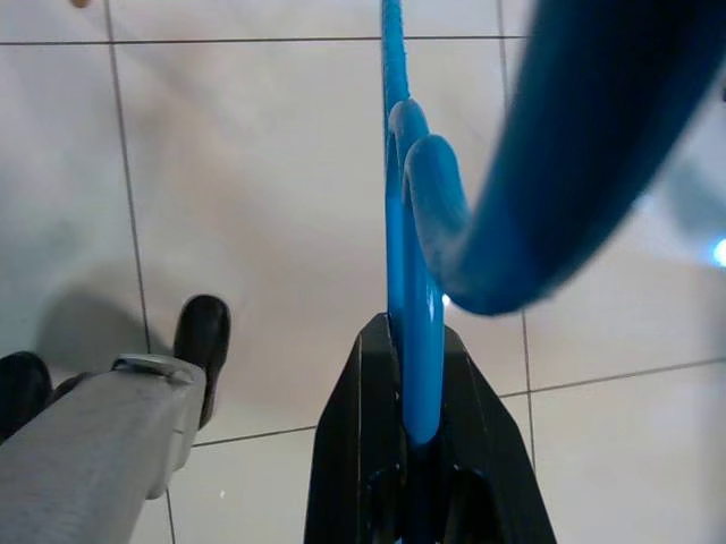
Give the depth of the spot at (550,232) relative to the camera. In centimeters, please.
Roughly 4.9 cm
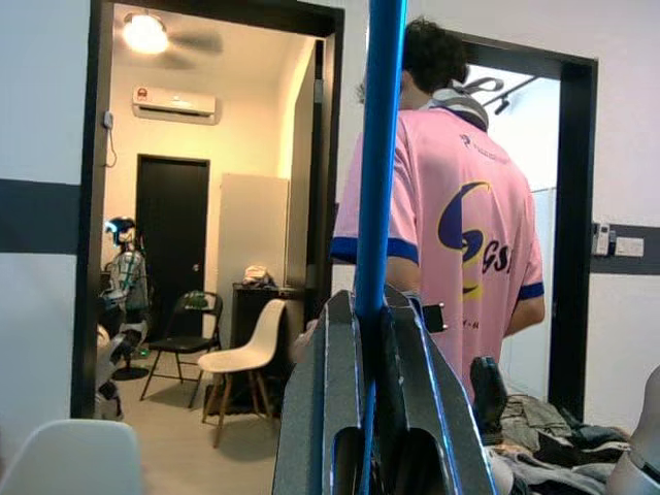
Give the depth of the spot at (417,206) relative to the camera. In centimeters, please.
Roughly 79.8 cm
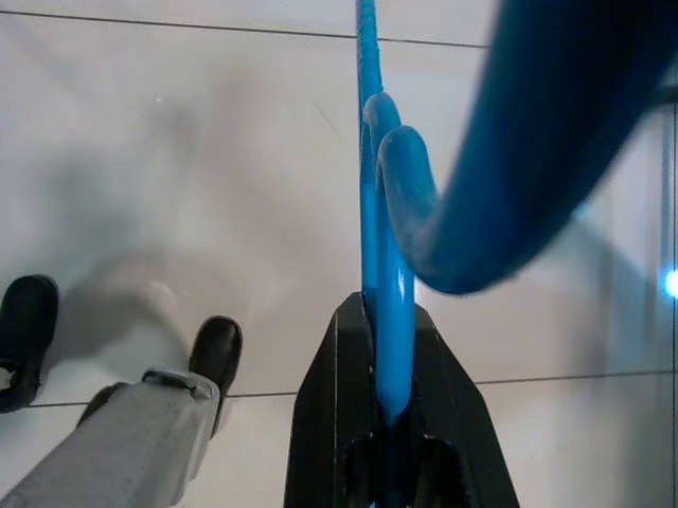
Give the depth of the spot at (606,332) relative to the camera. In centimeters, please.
Roughly 84.9 cm
